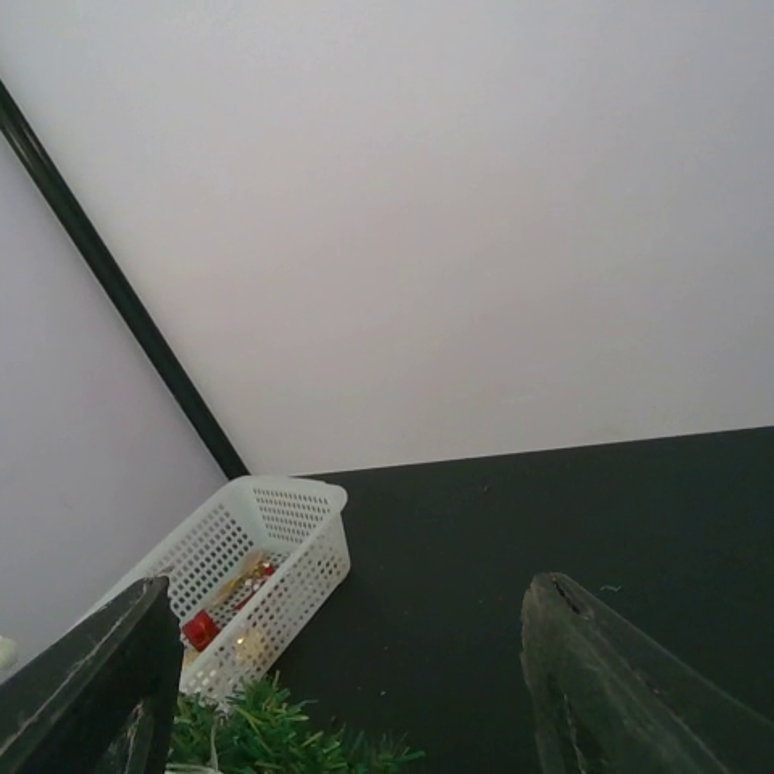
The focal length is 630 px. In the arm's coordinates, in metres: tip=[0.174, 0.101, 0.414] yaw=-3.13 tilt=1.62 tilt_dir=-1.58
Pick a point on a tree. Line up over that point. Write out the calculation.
Tree: pixel (268, 734)
Spot straight below the gripper: below the image
Error right in the image ≈ -0.127 m
Error up in the image ≈ 0.142 m
Image right, in the arm's axes = (cos(yaw), sin(yaw)) = (cos(-3.13), sin(-3.13)) = (-1.000, -0.012)
Image up, in the arm's axes = (-sin(yaw), cos(yaw)) = (0.012, -1.000)
Move = error right · image right + error up · image up = -0.127 · (-1.000, -0.012) + 0.142 · (0.012, -1.000) = (0.129, -0.140) m
New position = tip + move = (0.174, 0.101) + (0.129, -0.140) = (0.303, -0.039) m
Length of the move = √(0.129² + (-0.140)²) = 0.190 m
Lined up to begin with (within 0.02 m)? 0.190 ≥ 0.02, so no
